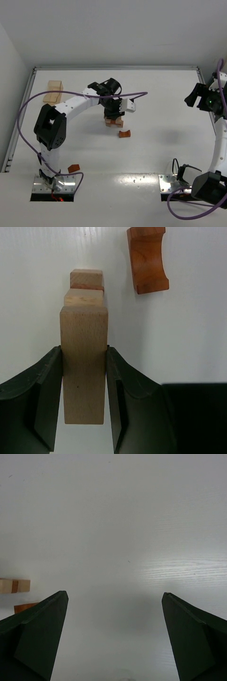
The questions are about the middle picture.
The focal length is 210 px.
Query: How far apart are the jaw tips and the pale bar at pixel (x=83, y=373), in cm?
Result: It's 1.7 centimeters.
